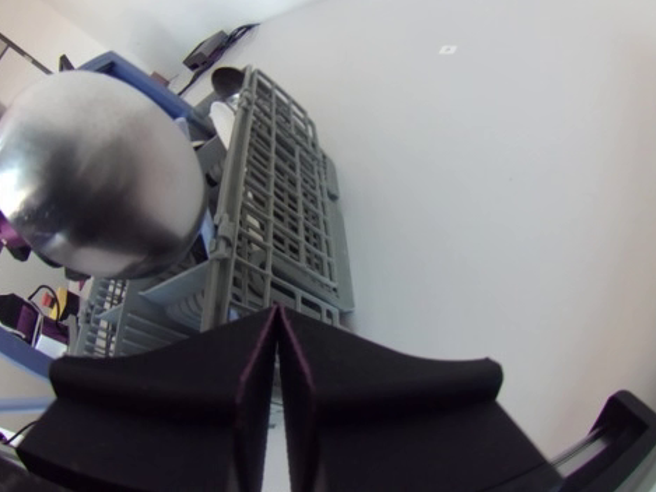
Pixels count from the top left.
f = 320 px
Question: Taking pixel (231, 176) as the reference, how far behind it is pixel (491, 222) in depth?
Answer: 3.1cm

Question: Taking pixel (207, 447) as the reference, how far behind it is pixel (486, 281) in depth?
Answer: 13.1cm

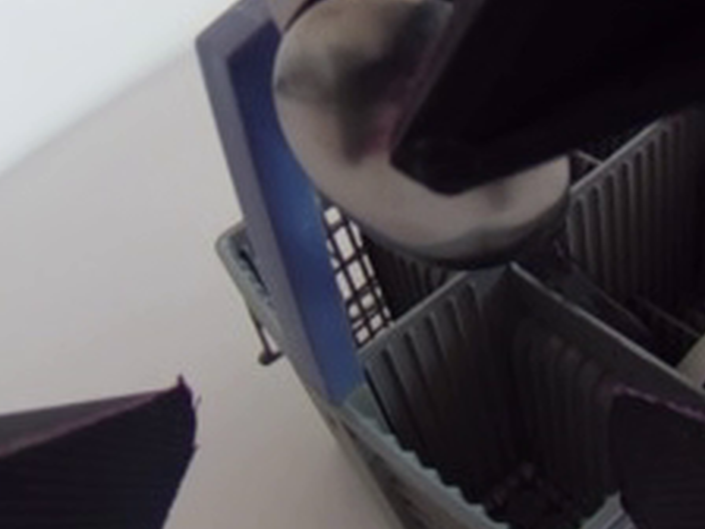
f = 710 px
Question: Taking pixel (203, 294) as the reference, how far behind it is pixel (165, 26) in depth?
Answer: 25.5cm

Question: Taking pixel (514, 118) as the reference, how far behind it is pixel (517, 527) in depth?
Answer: 16.4cm

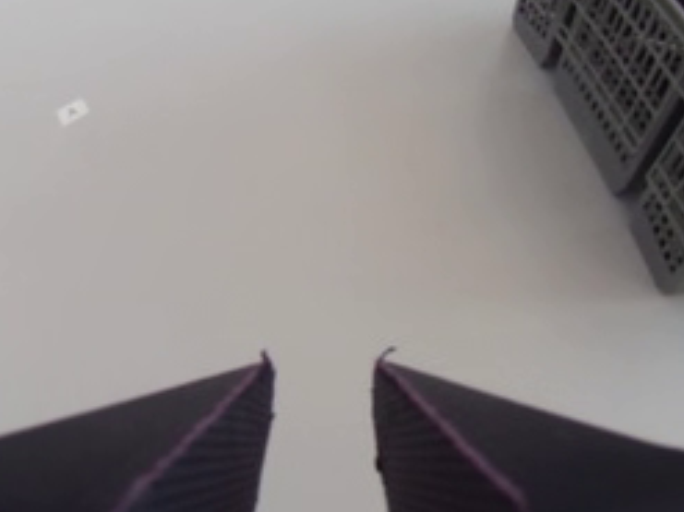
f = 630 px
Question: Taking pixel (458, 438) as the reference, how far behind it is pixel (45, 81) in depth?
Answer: 29.1cm

